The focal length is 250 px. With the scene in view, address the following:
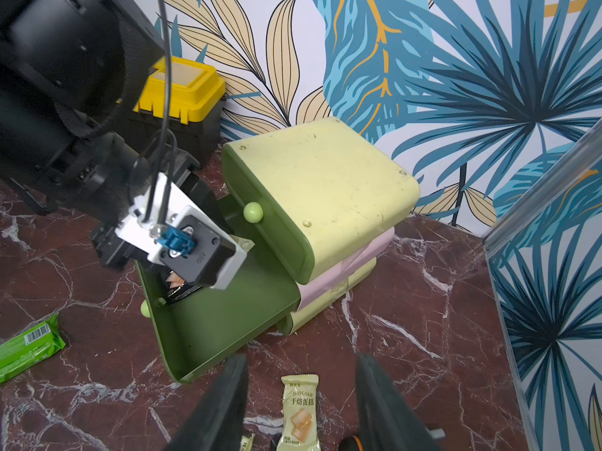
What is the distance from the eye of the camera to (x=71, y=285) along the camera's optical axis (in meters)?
0.397

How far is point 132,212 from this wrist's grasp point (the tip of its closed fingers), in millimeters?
167

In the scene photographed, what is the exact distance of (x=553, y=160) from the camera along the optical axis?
0.534 m

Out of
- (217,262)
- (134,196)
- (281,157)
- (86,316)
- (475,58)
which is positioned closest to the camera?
(217,262)

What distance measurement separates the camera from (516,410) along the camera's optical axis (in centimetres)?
40.6

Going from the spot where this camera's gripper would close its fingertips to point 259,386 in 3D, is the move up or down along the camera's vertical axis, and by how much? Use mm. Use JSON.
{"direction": "down", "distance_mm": 163}

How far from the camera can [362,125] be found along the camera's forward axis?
607mm

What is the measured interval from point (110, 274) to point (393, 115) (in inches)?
24.77

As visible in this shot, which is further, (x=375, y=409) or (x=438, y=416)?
(x=438, y=416)

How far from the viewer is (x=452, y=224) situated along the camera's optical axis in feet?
2.274

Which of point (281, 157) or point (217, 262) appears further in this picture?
point (281, 157)

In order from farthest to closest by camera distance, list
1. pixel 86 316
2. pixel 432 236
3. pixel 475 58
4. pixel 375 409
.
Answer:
1. pixel 432 236
2. pixel 475 58
3. pixel 86 316
4. pixel 375 409

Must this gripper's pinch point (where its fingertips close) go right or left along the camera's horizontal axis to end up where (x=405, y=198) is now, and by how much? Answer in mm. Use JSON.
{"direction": "right", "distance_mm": 133}

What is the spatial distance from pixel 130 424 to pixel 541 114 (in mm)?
822

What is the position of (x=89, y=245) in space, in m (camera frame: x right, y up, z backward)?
(-0.372, -0.034, -0.445)

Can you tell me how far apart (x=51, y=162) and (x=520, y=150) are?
2.436ft

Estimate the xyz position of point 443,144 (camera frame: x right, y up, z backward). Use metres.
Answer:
(0.326, 0.173, -0.580)

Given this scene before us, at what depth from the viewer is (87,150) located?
0.541ft

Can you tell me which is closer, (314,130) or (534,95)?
(314,130)

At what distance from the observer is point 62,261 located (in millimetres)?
418

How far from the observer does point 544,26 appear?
422mm

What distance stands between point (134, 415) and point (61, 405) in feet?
0.285

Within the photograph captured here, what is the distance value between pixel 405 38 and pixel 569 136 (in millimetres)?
374

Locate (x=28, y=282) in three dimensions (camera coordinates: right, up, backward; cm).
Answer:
(-41.8, -8.2, -38.9)

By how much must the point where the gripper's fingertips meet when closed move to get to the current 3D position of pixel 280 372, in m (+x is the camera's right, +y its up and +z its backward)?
(-0.031, -0.153, -0.281)

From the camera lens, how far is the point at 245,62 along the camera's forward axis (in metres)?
0.594

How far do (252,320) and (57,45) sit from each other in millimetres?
306
